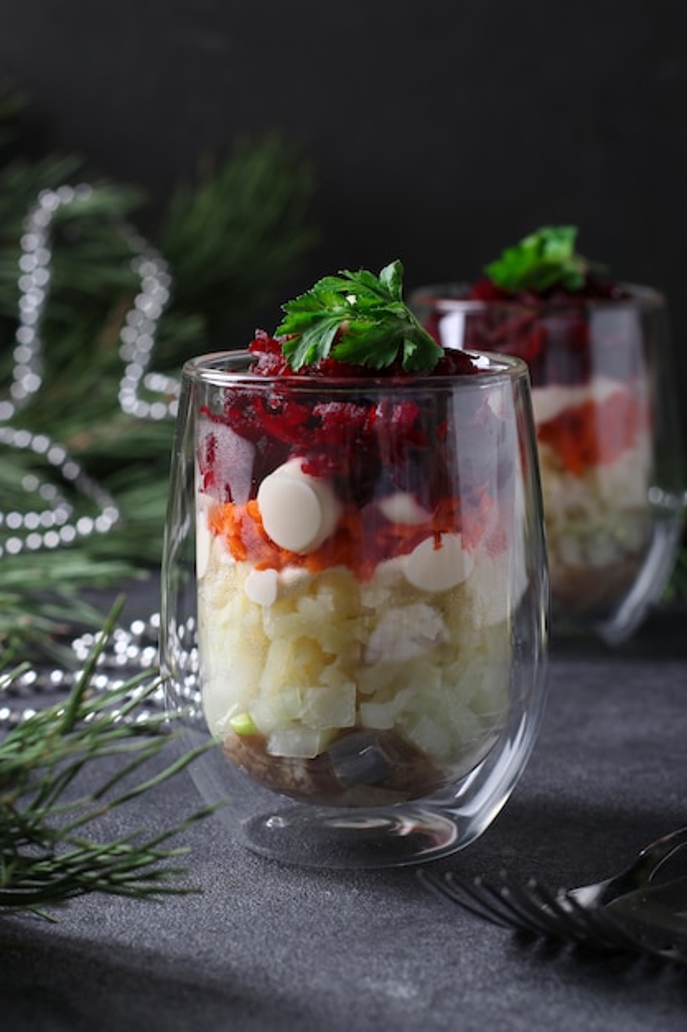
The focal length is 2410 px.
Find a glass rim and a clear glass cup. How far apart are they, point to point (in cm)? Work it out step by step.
Glass rim: at (239, 375), depth ≈ 53.4 cm
Clear glass cup: at (355, 605), depth ≈ 53.1 cm
Gap in the image plane ≈ 5.7 cm
Depth gap = 53.4 − 53.1 = 0.3 cm
Total distance = √(gap in the image plane² + depth gap²) = √(5.7² + 0.3²) = 5.7 cm
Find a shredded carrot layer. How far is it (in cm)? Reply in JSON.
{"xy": [353, 536], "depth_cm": 52.8}
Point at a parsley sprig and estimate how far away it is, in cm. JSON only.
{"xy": [356, 323], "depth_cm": 53.3}
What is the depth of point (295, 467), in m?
0.527
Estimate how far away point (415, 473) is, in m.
0.528
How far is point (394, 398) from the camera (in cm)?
52.5
